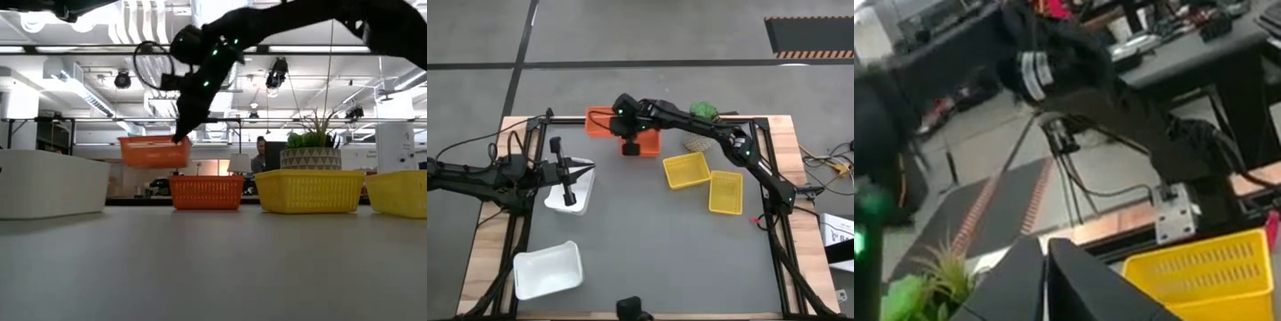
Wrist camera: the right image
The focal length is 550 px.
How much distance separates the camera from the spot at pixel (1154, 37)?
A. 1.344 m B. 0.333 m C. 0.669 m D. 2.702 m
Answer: A
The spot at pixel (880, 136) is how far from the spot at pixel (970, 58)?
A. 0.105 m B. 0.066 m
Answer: A
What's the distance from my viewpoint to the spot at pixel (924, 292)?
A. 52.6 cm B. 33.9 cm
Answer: A
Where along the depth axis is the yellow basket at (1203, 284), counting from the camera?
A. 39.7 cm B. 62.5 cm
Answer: B
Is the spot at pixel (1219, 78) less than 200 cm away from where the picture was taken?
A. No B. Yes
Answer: B
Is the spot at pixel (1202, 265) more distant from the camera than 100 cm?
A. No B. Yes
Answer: A
